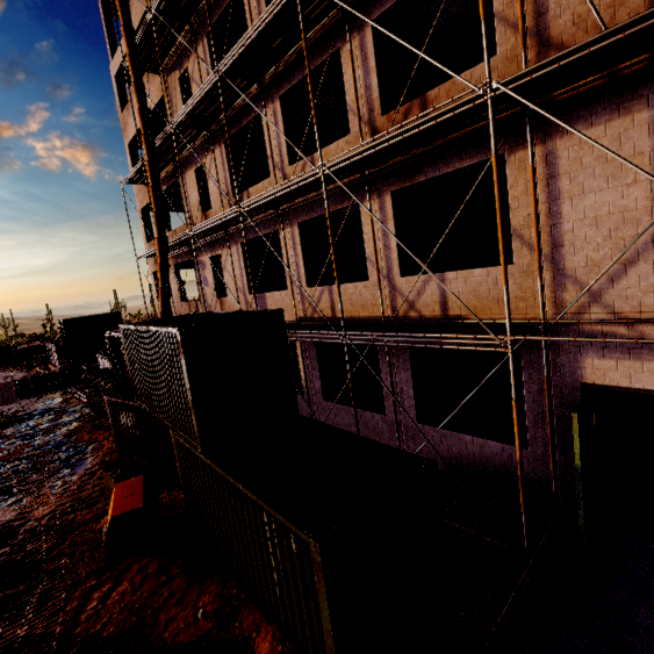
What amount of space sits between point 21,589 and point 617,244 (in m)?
13.8

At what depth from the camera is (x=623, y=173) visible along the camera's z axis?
19.3 feet

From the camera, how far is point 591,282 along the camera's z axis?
6353 millimetres

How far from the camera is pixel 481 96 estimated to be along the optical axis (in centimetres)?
588

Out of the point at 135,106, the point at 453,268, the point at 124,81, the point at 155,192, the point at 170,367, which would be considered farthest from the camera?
the point at 124,81

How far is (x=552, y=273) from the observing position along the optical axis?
6.95 metres

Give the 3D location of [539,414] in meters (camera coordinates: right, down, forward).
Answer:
(4.45, 1.80, 7.65)

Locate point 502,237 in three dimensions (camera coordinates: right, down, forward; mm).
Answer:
(2812, -1437, 5833)

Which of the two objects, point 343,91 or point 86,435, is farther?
point 86,435

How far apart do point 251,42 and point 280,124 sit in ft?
7.94

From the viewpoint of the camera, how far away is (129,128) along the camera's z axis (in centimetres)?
2271

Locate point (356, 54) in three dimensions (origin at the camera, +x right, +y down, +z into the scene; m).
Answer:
(0.76, -6.97, 9.34)

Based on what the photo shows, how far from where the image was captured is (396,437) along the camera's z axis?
10.9 metres

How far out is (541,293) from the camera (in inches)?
273

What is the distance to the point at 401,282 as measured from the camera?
9664mm

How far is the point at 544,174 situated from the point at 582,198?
0.81m

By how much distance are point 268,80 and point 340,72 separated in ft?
7.62

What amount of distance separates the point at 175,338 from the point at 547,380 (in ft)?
24.5

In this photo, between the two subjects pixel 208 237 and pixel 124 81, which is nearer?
pixel 208 237

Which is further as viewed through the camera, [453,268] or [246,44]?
[453,268]

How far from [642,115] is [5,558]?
15956 mm

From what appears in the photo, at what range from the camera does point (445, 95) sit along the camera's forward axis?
783 centimetres

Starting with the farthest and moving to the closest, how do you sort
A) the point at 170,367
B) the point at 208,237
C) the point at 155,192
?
the point at 208,237 → the point at 155,192 → the point at 170,367
